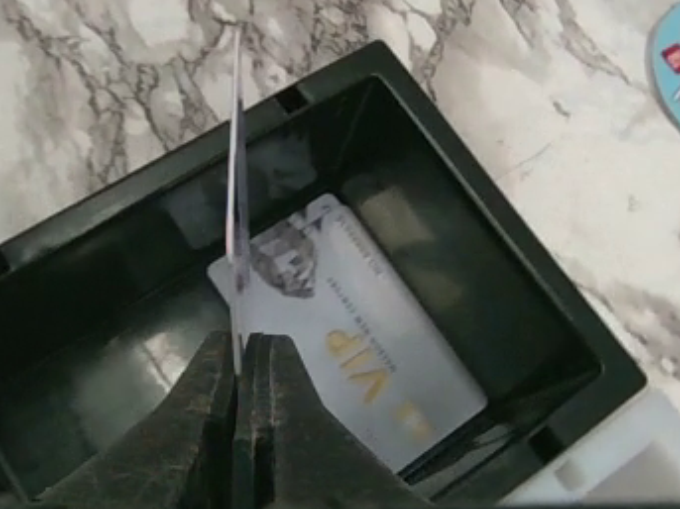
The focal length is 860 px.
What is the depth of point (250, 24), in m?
0.333
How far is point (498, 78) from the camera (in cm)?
33.9
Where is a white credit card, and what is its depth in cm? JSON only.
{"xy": [326, 296], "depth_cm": 29.6}
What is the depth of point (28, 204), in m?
0.298
